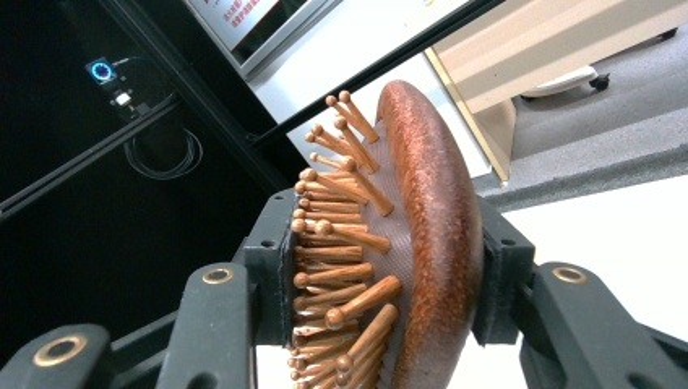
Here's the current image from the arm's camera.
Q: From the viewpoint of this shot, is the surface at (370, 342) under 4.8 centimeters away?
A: No
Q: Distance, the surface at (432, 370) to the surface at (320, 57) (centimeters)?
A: They're about 138.8 centimeters apart.
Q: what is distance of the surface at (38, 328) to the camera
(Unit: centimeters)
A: Roughly 98.7 centimeters.
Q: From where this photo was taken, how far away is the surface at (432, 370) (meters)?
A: Close to 0.072 meters.
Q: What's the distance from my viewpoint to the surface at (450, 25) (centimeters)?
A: Roughly 83.9 centimeters.
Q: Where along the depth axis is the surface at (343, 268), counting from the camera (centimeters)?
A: 9.0 centimeters or so.
